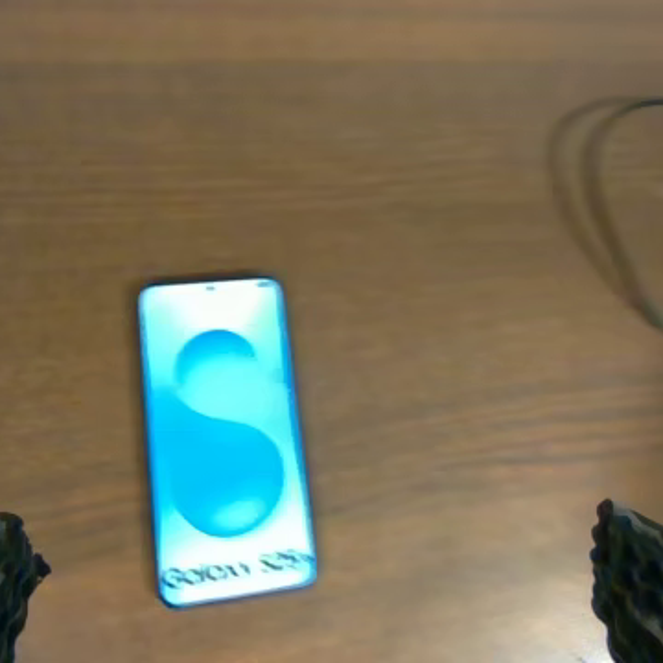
From the hand's current position, the phone is to the left.
Depth-wise, along the approach, the phone lies in front of the fingers by 16.2 cm.
